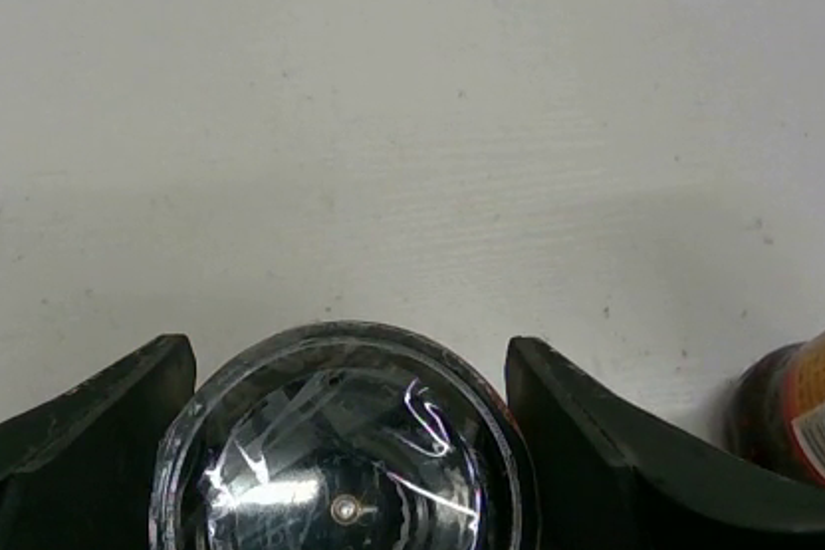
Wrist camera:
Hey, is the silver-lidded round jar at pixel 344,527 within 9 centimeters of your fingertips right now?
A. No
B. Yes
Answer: B. Yes
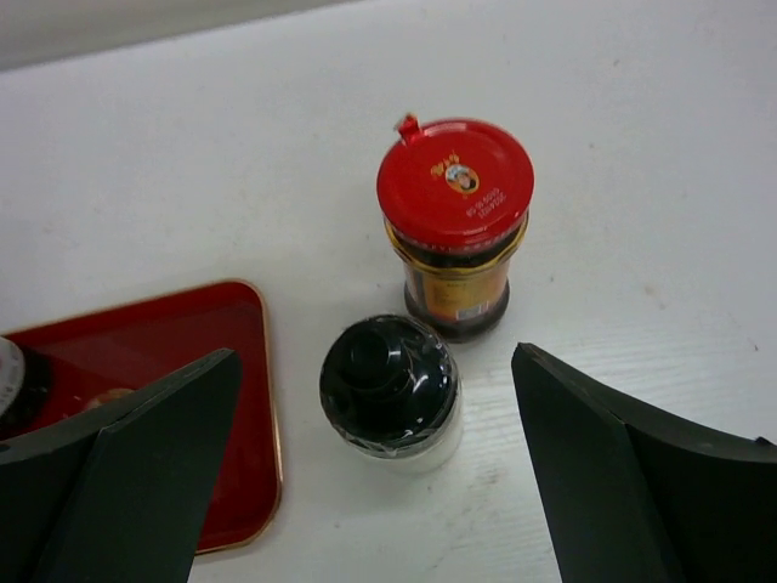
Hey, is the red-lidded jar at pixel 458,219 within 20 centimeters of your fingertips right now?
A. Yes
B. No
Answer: A. Yes
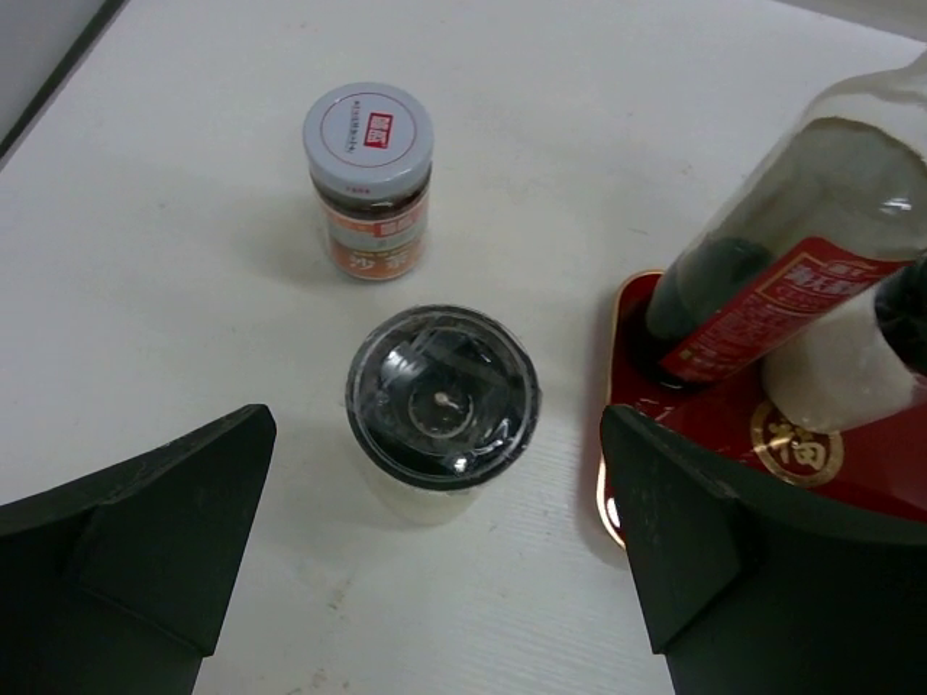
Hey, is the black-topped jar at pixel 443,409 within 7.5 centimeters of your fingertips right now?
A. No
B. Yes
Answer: B. Yes
